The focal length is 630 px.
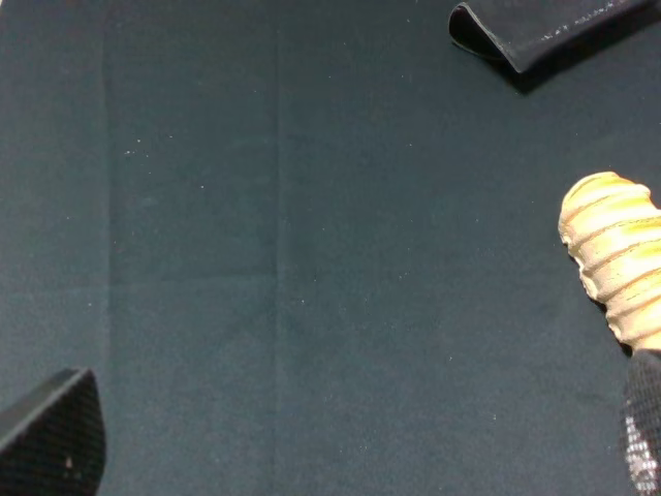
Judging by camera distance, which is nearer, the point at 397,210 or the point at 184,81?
the point at 397,210

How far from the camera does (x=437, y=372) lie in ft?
1.218

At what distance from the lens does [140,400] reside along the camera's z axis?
14.24 inches

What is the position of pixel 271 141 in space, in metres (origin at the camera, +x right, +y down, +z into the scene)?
(-0.043, -0.076, 0.459)

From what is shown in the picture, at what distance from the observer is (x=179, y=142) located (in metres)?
0.457

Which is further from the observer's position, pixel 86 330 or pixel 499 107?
pixel 499 107

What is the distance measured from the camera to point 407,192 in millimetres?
436

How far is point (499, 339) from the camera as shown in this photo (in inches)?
15.03

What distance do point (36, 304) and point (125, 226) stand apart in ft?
0.237

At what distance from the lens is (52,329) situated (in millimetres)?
382

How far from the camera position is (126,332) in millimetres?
382

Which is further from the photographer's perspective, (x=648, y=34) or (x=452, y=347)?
(x=648, y=34)

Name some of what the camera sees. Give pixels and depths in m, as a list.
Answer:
- roll (619, 259): 0.374 m

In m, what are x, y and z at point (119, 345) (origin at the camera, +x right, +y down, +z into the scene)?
(-0.126, 0.060, 0.378)

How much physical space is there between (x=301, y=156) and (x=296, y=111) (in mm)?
44

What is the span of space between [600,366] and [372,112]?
236 millimetres

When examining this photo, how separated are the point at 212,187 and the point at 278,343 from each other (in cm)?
12.6

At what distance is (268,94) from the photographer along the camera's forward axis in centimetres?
48.2
